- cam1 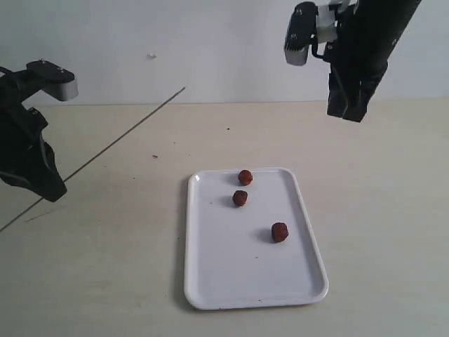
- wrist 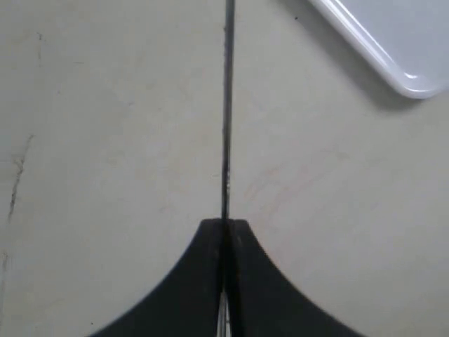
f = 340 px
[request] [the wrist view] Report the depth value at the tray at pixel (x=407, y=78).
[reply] 26.4 centimeters
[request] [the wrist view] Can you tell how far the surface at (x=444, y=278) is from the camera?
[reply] 29.3 centimeters
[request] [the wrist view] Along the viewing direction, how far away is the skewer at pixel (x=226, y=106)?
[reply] 26.1 centimeters
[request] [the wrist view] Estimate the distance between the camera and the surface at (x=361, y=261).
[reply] 28.5 centimeters
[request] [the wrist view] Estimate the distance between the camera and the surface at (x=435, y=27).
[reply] 26.5 centimeters
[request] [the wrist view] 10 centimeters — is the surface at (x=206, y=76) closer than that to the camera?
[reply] no
